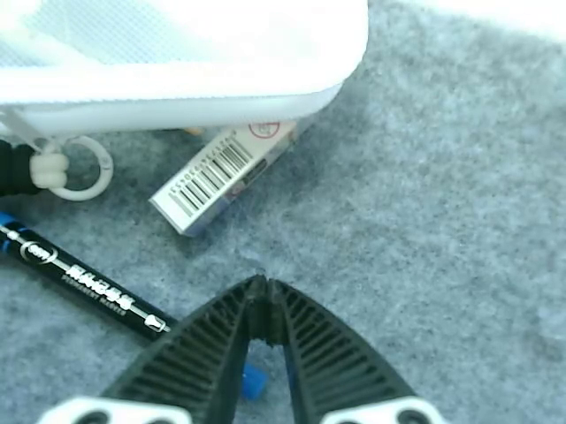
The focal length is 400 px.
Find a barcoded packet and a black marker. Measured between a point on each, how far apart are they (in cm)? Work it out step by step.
Barcoded packet: at (222, 177), depth ≈ 12.4 cm
Black marker: at (84, 278), depth ≈ 12.8 cm
Difference across the image ≈ 5.5 cm
Depth difference = 12.8 − 12.4 = 0.4 cm
Straight-line distance = √(difference across the image² + depth difference²) = √(5.5² + 0.4²) = 5.5 cm
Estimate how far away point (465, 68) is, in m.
0.14
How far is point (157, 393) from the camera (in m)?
0.08
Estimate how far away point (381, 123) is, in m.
0.14
